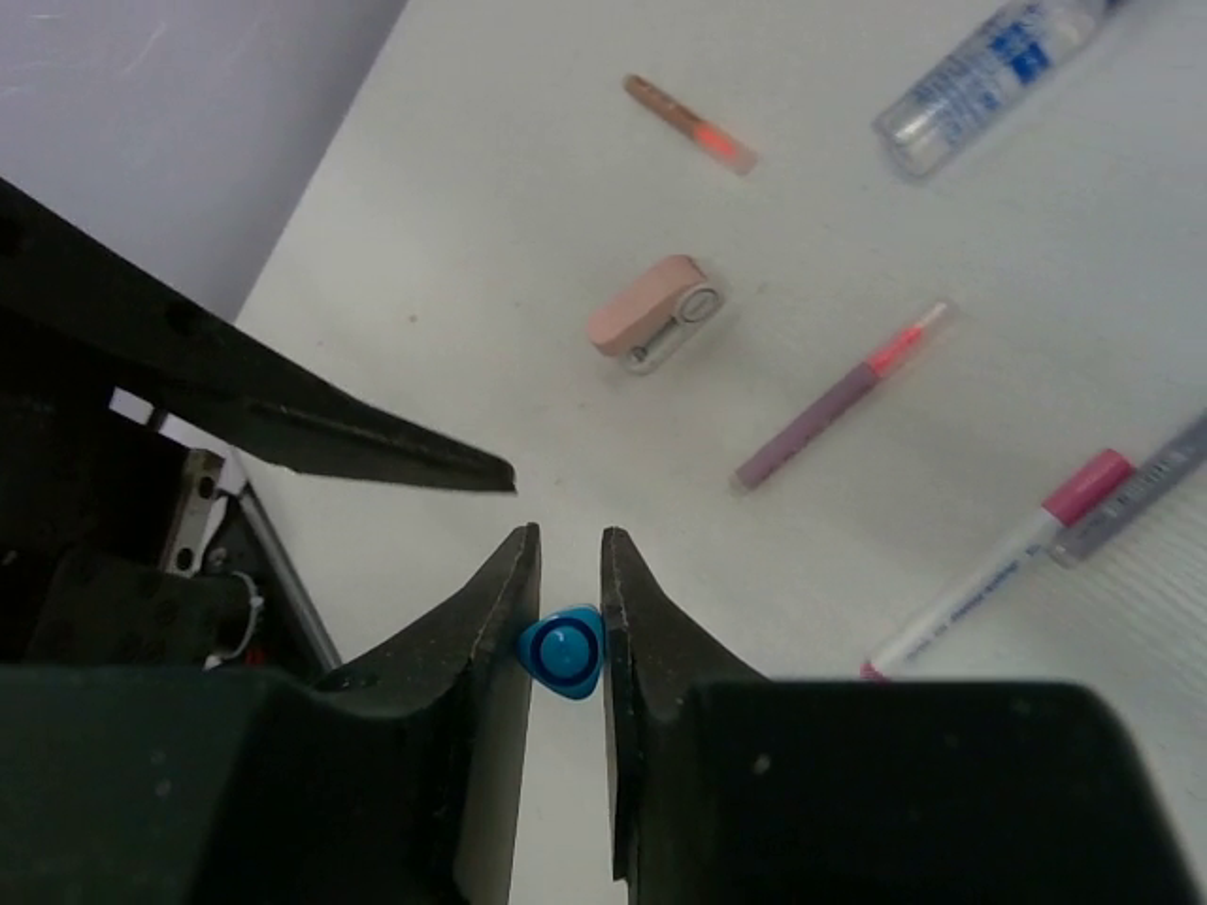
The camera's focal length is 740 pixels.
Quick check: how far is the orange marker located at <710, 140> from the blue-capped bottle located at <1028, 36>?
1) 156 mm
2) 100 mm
1) 156 mm
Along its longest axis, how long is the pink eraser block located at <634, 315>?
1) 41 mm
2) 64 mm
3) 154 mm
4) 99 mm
2) 64 mm
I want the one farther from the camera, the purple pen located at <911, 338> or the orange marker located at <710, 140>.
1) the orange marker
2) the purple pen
1) the orange marker
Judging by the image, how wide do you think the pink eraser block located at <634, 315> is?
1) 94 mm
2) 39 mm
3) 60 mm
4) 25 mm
4) 25 mm
